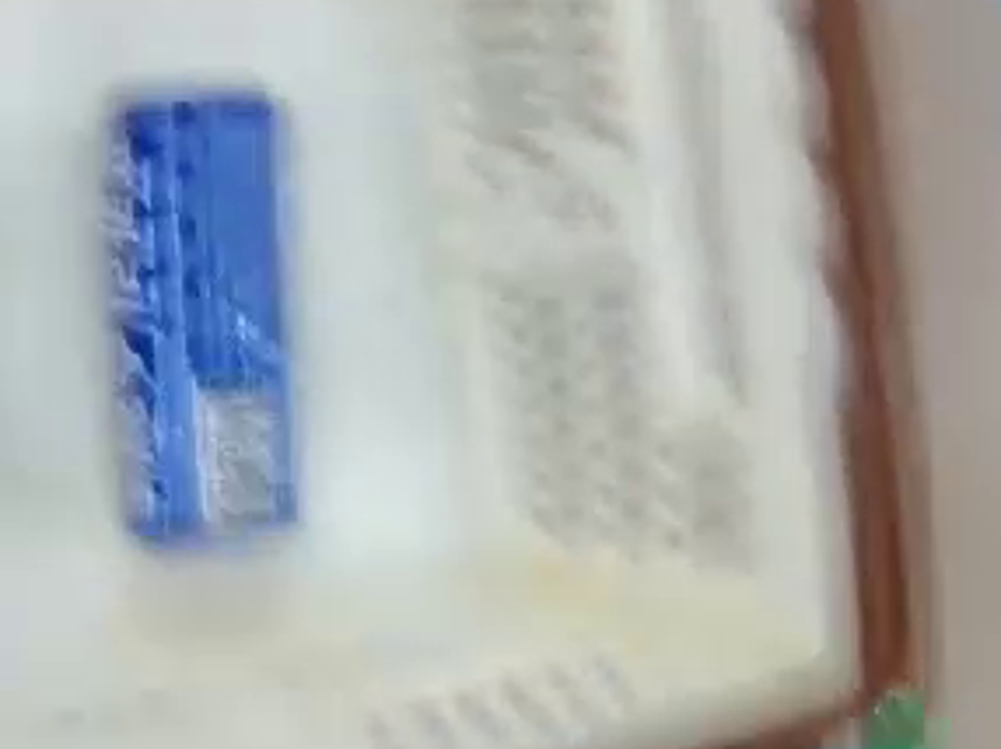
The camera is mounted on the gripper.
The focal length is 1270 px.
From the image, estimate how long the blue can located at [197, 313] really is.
I make the blue can located at [197, 313] about 5.4 inches.
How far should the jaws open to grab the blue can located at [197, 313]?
That'd be about 2.0 inches.
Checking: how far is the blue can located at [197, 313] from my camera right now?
The camera is 14.2 inches from the blue can located at [197, 313].
